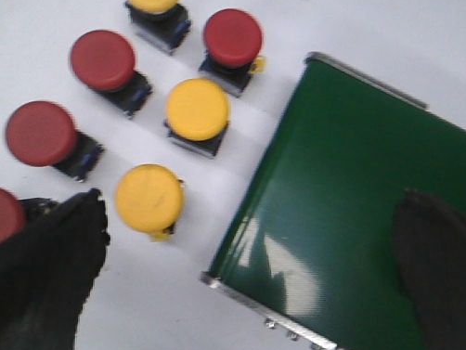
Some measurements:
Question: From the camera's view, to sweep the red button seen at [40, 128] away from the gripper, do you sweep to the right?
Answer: No.

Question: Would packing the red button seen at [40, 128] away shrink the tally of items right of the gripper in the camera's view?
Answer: No.

